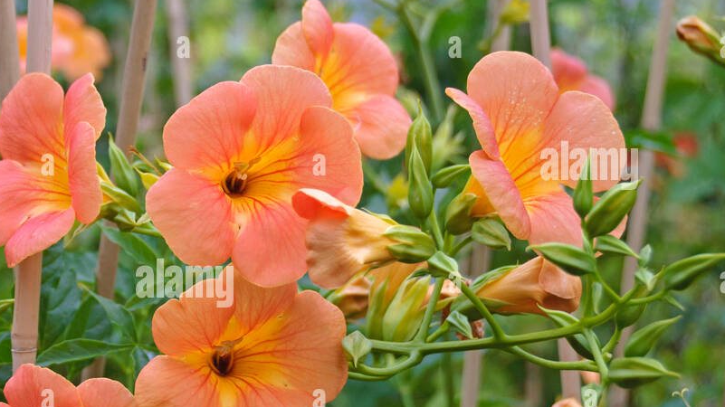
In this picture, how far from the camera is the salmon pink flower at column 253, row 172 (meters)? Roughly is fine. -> Roughly 0.43 m.
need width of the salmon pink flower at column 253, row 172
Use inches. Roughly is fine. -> Probably around 3 in.
